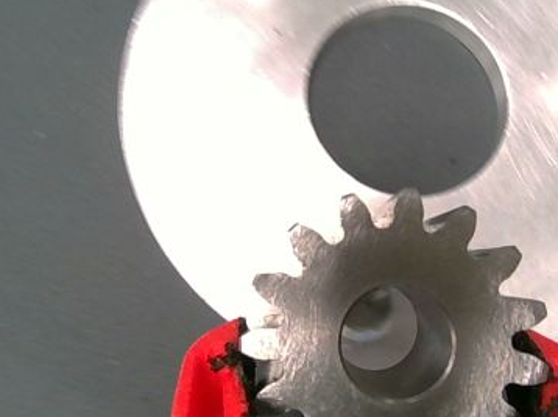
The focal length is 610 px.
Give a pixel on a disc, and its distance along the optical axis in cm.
(233, 131), 14.0 cm
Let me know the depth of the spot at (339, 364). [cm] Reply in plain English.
The spot at (339, 364) sits about 7.7 cm away.
